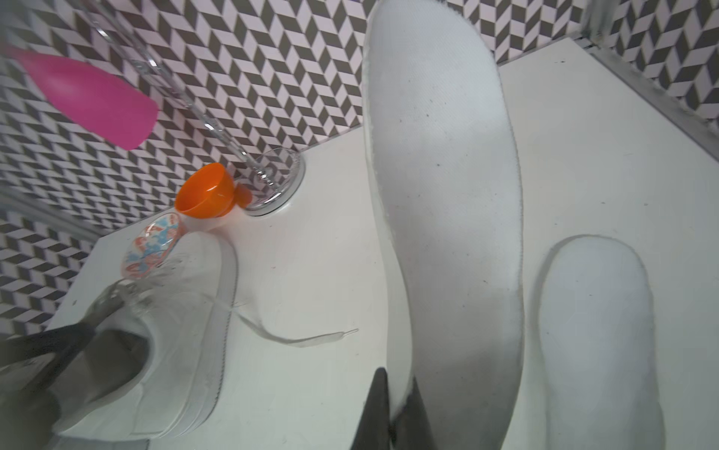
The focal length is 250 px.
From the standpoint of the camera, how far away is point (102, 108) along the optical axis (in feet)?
1.078

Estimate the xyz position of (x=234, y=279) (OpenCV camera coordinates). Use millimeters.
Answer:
(-213, 67, 388)

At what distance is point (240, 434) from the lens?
0.899ft

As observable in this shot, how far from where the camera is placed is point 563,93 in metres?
0.372

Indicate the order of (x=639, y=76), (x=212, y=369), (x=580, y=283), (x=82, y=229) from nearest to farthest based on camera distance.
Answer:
(x=580, y=283) → (x=212, y=369) → (x=639, y=76) → (x=82, y=229)

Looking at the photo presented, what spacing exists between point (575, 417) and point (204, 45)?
2.012 feet

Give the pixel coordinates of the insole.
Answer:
(440, 195)

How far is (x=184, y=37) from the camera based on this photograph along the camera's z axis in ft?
1.237

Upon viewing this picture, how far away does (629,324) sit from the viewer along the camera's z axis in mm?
216

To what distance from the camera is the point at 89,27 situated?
1.156ft

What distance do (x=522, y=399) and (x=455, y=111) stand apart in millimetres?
228

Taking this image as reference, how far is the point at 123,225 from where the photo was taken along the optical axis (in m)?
0.638

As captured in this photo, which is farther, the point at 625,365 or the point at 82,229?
the point at 82,229

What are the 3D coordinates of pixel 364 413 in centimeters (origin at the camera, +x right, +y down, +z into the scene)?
(-0.2, 4.6, 6.9)

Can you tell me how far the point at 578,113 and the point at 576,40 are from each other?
0.176 m

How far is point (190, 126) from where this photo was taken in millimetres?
480

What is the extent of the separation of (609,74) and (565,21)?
0.128m

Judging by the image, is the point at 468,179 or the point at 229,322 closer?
the point at 468,179
